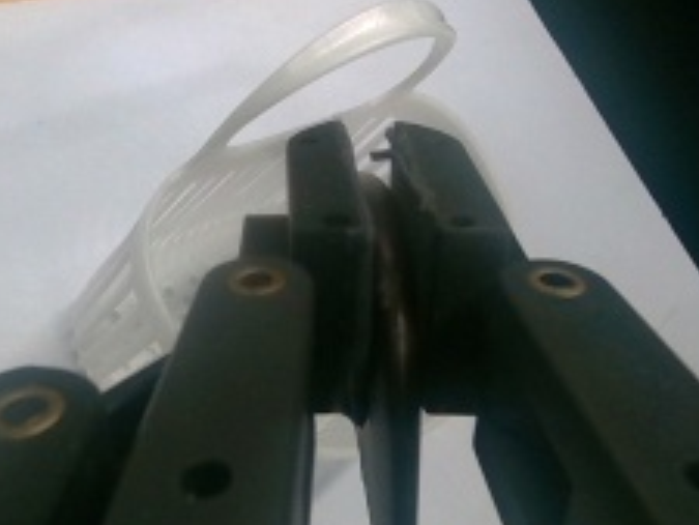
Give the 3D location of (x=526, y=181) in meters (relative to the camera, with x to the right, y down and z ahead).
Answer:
(0.109, -0.050, 0.423)

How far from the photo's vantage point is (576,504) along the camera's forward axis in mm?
63

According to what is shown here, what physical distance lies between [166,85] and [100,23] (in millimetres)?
37

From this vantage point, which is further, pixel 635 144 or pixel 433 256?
pixel 635 144

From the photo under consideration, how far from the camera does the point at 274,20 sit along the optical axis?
1.131 feet

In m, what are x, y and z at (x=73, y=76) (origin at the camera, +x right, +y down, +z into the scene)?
(-0.112, -0.075, 0.265)

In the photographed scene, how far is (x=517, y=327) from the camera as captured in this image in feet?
0.25

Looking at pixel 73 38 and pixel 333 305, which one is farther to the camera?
pixel 73 38

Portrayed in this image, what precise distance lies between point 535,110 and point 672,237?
14.9 centimetres

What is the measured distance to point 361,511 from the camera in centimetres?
27.3

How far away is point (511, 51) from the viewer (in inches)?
18.48

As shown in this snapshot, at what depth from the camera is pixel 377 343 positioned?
9.4cm

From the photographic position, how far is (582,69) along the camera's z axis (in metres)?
0.61

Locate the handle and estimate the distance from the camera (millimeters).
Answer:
(349, 45), 153 millimeters

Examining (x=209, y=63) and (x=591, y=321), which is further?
(x=209, y=63)

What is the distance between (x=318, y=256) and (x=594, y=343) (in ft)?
0.12

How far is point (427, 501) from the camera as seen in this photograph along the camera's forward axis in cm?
29.3

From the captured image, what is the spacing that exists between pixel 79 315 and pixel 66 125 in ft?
0.28

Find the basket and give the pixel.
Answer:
(178, 225)
